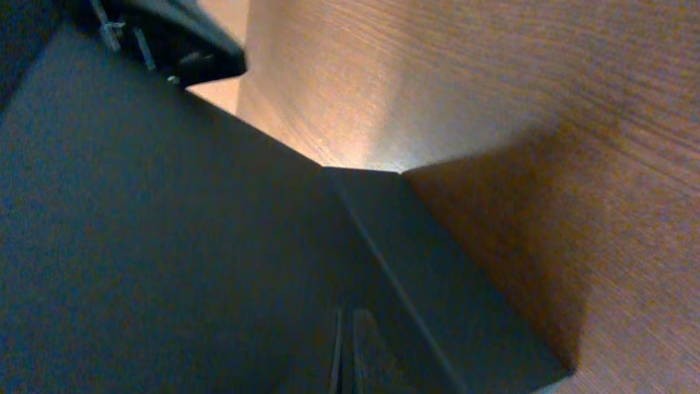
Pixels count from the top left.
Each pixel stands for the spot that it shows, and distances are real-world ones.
line length the spot at <680, 346> to the spot at <117, 267> = 24.0 cm
sensor-to-spot at <36, 167> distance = 13.7 cm
the spot at <45, 55> distance from the spot at <653, 262> = 31.5 cm
true distance the spot at <452, 83> to the spot at <36, 167> = 26.0 cm
the spot at <680, 346> depth from viewpoint = 15.9 cm
farther item, the spot at <201, 154> vs the spot at <452, 83> = The spot at <452, 83>
